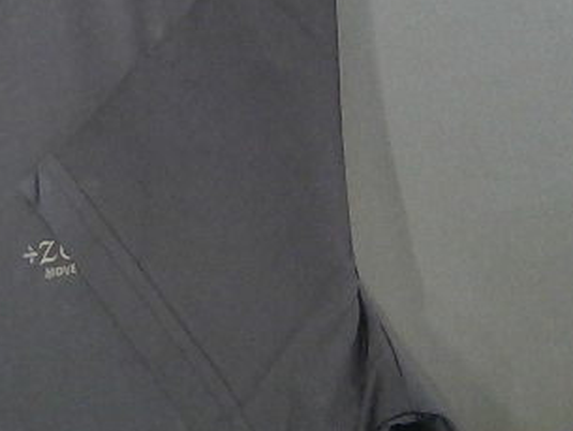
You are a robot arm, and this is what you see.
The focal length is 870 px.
How far is the surface at 425,298 from where the picture was taken? Answer in a sentence. Answer: That's 31.4 cm.
what is distance of the surface at 215,81 to the camera
Answer in a sentence. Answer: I'd estimate 34.7 cm.
How far is the surface at 53,418 from me, looking through this camera? Answer in a sentence. Answer: I'd say 35.9 cm.
What's the camera's distance to the surface at 538,236? Tell me briefly. Answer: 30.3 cm from the camera.
Let me know the depth of the surface at 543,89. Tell me briefly. Answer: Roughly 30.6 cm.
